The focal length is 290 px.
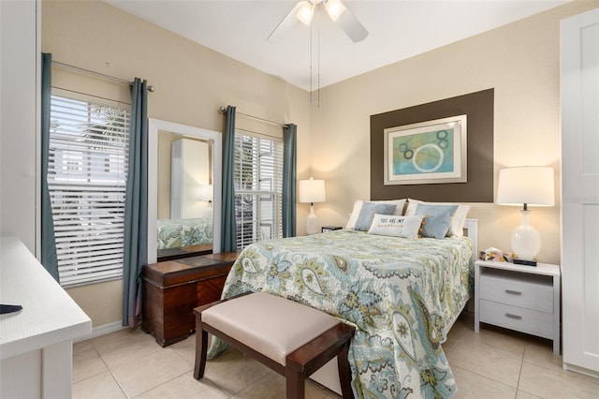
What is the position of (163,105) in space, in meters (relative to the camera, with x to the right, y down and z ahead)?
(-1.34, -0.93, 2.85)

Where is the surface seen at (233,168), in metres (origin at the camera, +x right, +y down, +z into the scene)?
(-0.76, -0.36, 3.32)

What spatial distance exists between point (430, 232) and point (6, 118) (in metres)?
2.89

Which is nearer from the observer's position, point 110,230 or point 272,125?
point 110,230

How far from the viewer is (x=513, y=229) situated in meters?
2.58

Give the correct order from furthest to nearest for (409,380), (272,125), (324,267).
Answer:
(272,125) > (324,267) > (409,380)

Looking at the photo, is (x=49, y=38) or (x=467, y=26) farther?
(x=467, y=26)

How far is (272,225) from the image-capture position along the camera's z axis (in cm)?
396

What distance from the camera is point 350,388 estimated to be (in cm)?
157

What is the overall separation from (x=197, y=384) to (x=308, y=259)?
1.03m

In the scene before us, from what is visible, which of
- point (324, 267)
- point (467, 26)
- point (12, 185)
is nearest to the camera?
point (12, 185)

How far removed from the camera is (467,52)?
305cm

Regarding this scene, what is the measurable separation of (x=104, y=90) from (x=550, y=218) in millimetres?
4054

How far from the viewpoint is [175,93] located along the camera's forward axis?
2.94 meters

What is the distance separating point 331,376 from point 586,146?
7.14 ft

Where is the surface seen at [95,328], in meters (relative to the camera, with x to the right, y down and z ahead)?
(-1.72, 1.09, 2.44)

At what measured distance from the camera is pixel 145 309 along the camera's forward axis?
2.52 m

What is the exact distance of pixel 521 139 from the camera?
272cm

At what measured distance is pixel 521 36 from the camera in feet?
8.95

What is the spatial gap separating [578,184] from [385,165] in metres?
1.93

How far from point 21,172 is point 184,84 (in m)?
2.42

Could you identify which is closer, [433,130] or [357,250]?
[357,250]

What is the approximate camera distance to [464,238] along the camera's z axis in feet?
9.21
